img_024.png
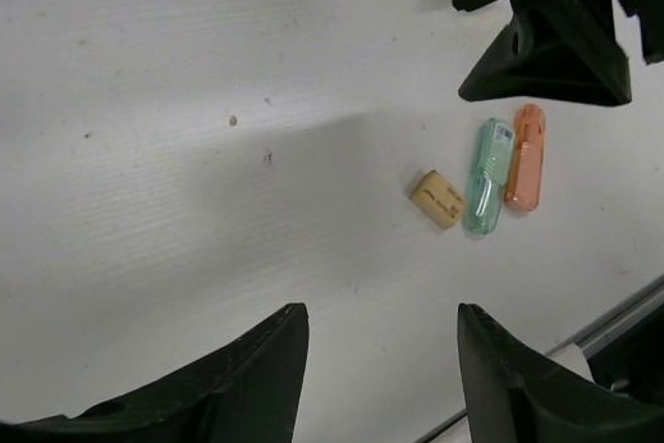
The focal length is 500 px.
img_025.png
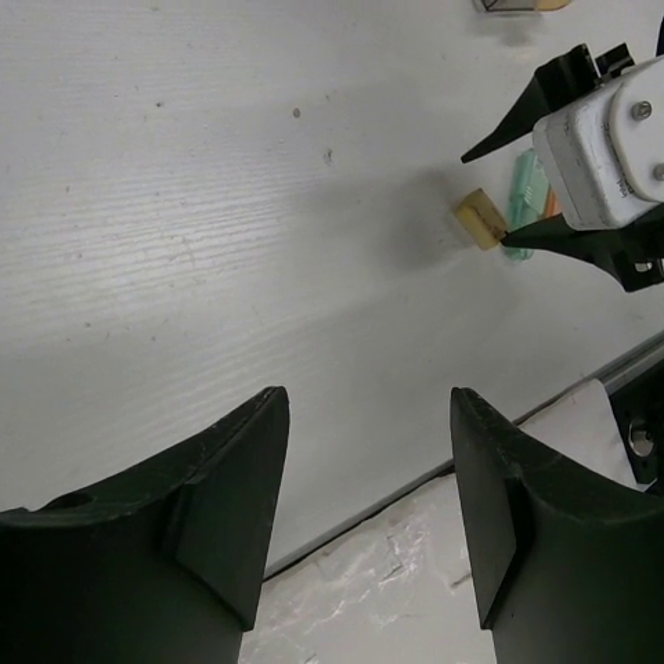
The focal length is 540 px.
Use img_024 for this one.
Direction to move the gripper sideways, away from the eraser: left.
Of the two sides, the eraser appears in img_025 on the right.
